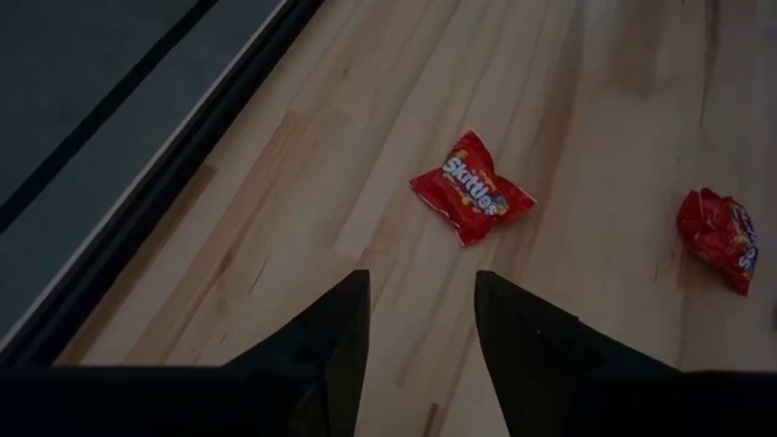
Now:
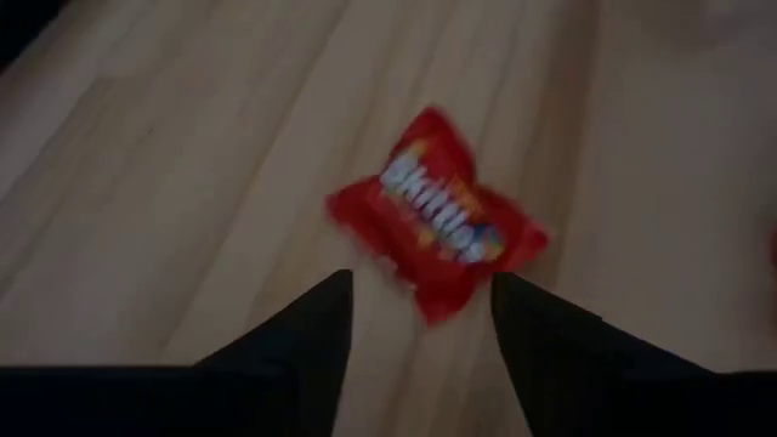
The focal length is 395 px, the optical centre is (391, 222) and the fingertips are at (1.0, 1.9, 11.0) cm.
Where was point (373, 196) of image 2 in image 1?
[438, 178]
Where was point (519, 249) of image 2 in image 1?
[517, 208]
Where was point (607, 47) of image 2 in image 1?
[583, 94]
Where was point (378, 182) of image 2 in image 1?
[441, 170]
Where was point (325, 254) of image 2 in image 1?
[410, 210]
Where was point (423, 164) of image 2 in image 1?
[464, 162]
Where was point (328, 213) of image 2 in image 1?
[411, 188]
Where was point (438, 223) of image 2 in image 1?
[472, 193]
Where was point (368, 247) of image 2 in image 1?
[434, 205]
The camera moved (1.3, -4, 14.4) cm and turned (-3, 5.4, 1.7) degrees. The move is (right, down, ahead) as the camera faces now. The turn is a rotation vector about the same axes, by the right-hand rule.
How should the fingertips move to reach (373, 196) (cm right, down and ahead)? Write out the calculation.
Match in image 1: (438, 178)
Lens distortion: small
Corrected for the turn = (438, 178) rotated by (3, -5.4, -1.7) degrees = (399, 156)
Disparity in y = 156 - 196 = -40 px
Pixels from centre = 156 - 222 = -66 px
Depth = (focal length × move down - pixels from centre × move ahead) / disparity = (395 × (-4) - (-66) × 14.4) / (-40) = (-1580 - (-950.4)) / (-40) = -629.6 / (-40) = 15.7 cm
Right of the camera = (x - centre x) × depth / focal length = (373 - 391) × 15.7 / 395 = -0.7 cm
Down from the camera = (y - centre y) × depth / focal length = (196 - 222) × 15.7 / 395 = -1.0 cm
From the fingertips = (right, down, depth) - fingertips = (-0.7, -1.0, 15.7) - (1.0, 1.9, 11.0) = (-1.7, -2.9, 4.7) cm
If I closed now, would that point be between the fingertips? no
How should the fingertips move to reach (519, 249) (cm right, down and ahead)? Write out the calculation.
Match in image 1: (517, 208)
Lens distortion: small
Corrected for the turn = (517, 208) rotated by (3, -5.4, -1.7) degrees = (477, 185)
Disparity in y = 185 - 249 = -64 px
Pixels from centre = 185 - 222 = -37 px
Depth = (focal length × move down - pixels from centre × move ahead) / disparity = (395 × (-4) - (-37) × 14.4) / (-64) = (-1580 - (-532.8)) / (-64) = -1047.2 / (-64) = 16.4 cm
Right of the camera = (x - centre x) × depth / focal length = (519 - 391) × 16.4 / 395 = 5.3 cm
Down from the camera = (y - centre y) × depth / focal length = (249 - 222) × 16.4 / 395 = 1.1 cm
From the fingertips = (right, down, depth) - fingertips = (5.3, 1.1, 16.4) - (1.0, 1.9, 11.0) = (4.3, -0.8, 5.4) cm
If I closed now, would that point be between the fingertips? no
